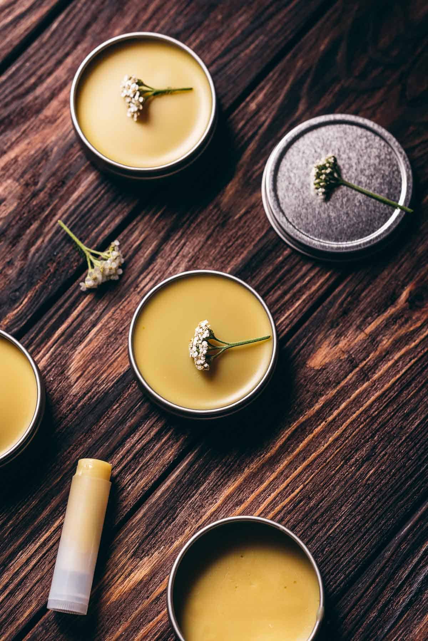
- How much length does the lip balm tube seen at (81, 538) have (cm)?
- About 6.1 cm.
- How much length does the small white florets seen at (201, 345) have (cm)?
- About 1.9 cm.
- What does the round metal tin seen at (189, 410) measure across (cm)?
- About 5.9 cm.
